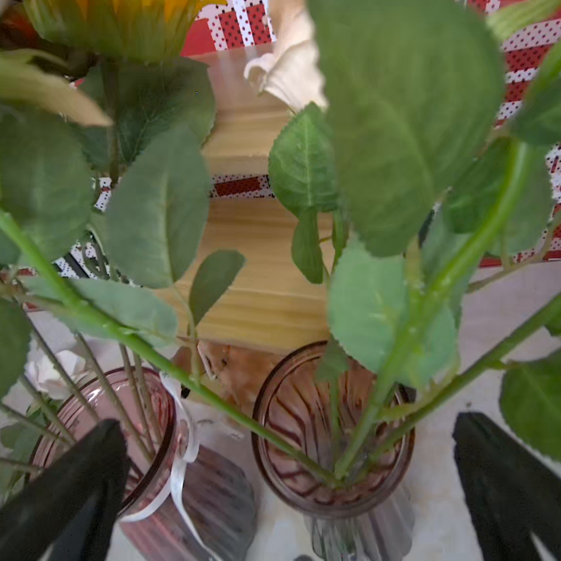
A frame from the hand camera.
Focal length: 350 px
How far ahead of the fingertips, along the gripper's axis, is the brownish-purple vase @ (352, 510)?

1.6 inches

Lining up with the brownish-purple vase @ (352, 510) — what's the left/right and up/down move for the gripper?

1.2 inches right and 4.1 inches down

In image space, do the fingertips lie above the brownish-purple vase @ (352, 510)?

yes

